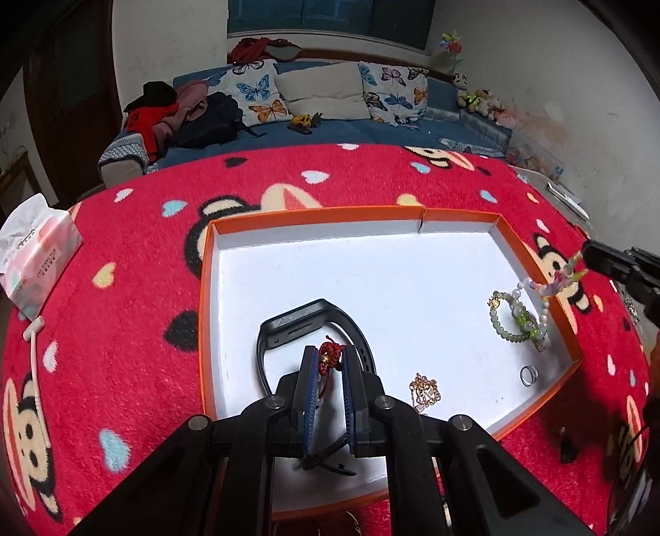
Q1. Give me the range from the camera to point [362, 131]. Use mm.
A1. 1238 millimeters.

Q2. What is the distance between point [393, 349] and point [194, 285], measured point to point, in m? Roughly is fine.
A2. 0.15 meters.

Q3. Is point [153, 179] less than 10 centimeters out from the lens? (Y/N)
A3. N.

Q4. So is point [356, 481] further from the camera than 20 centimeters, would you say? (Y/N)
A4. N.

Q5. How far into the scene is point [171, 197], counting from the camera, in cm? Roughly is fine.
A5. 24 centimeters.

